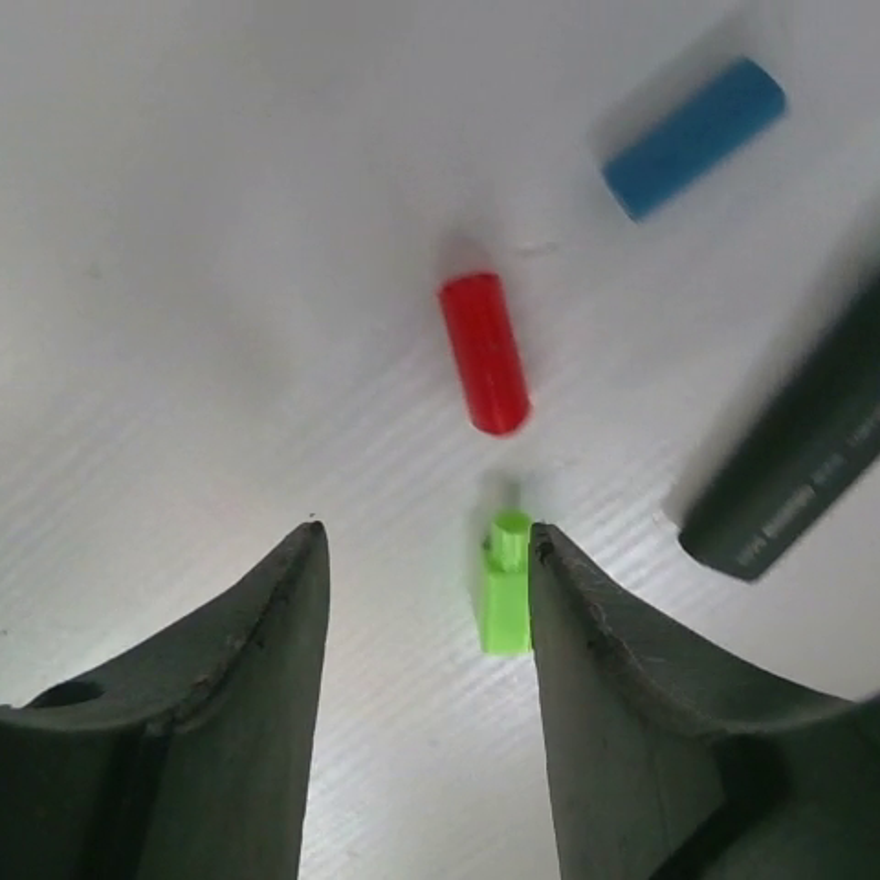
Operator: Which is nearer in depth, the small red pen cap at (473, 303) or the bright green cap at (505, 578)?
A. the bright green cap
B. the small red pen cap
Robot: B. the small red pen cap
